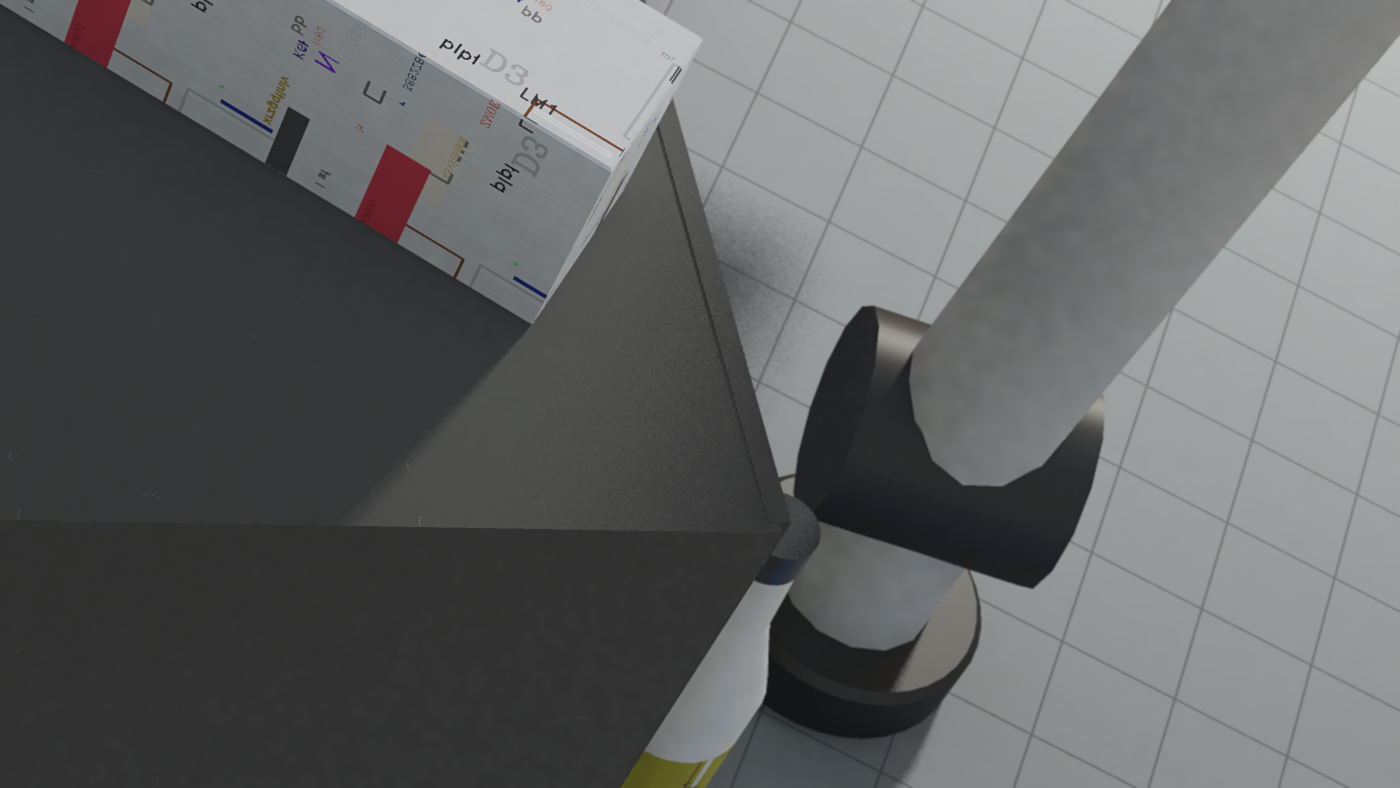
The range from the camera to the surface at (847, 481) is 1.51 m.
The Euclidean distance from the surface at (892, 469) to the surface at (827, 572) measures 0.09 m.
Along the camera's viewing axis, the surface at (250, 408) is 1.07 m out.
